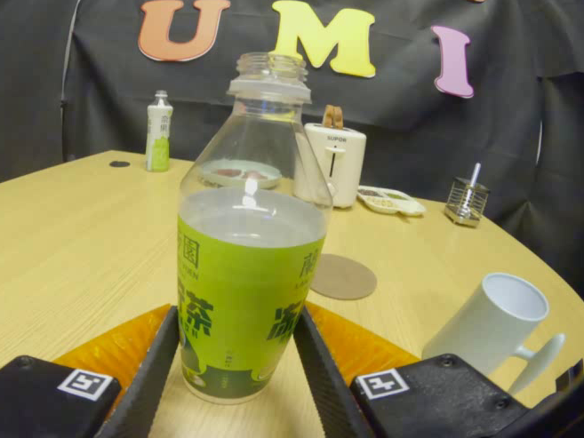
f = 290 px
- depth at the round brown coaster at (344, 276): 30.1 centimetres
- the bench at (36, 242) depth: 22.3 centimetres
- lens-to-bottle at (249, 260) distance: 9.2 centimetres
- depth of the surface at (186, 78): 71.5 centimetres
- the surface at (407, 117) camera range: 79.4 centimetres
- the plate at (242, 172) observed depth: 9.5 centimetres
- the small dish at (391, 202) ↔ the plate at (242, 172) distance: 56.7 centimetres
